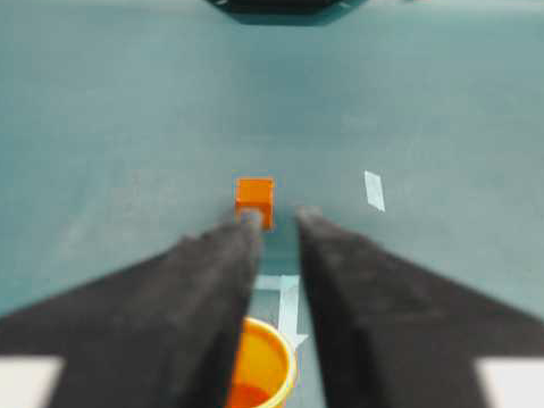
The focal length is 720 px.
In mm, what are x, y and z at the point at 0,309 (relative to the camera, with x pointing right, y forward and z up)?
(-165, 440, -64)

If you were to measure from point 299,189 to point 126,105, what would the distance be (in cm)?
17.9

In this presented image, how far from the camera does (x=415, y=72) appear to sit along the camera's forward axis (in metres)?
0.664

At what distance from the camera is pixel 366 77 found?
65.5 centimetres

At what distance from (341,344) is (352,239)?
30mm

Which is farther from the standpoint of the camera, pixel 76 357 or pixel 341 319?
pixel 341 319

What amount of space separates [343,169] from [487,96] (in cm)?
17.4

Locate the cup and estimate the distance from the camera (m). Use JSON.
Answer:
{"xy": [262, 383], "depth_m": 0.389}

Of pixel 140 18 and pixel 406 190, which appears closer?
pixel 406 190

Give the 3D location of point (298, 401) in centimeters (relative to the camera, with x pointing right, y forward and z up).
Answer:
(1.4, 39.5, -10.8)

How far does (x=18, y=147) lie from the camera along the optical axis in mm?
564

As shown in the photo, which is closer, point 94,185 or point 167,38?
point 94,185

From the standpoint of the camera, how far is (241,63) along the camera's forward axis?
66.8 centimetres

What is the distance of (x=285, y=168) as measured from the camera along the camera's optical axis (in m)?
0.550

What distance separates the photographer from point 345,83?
2.117 ft

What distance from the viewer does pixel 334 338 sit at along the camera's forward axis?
0.386 feet

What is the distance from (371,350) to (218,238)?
0.055 m

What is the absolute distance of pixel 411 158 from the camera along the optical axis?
563mm
